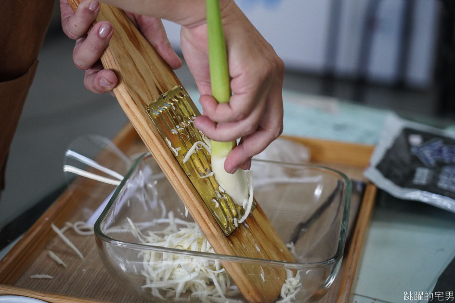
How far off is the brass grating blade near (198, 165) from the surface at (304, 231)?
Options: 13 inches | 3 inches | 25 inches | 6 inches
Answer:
6 inches
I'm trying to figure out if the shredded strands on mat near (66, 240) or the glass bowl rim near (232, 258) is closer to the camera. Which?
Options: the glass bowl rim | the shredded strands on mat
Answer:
the glass bowl rim
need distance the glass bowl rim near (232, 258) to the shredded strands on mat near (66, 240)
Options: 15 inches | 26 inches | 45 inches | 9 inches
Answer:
9 inches
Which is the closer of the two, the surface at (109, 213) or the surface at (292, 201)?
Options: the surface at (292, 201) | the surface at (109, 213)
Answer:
the surface at (109, 213)
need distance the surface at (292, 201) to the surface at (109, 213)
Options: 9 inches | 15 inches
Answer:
9 inches
